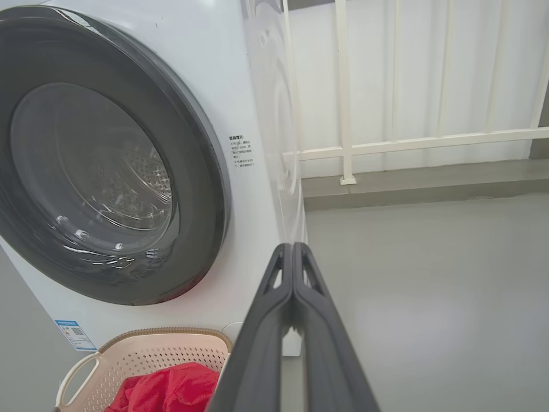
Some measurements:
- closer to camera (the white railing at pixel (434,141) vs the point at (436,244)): The point at (436,244)
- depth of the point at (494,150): 133cm
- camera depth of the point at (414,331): 63cm
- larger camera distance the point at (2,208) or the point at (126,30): The point at (2,208)
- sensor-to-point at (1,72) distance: 40cm
